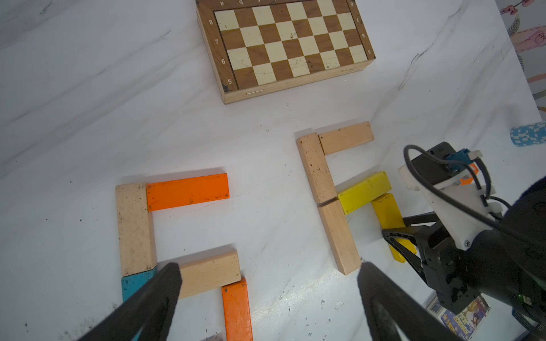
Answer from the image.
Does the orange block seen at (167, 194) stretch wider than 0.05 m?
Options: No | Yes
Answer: No
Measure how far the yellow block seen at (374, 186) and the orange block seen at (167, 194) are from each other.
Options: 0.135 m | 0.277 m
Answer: 0.277 m
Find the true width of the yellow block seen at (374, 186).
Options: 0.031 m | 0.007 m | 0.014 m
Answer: 0.031 m
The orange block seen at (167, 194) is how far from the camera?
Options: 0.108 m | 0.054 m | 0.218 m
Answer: 0.218 m
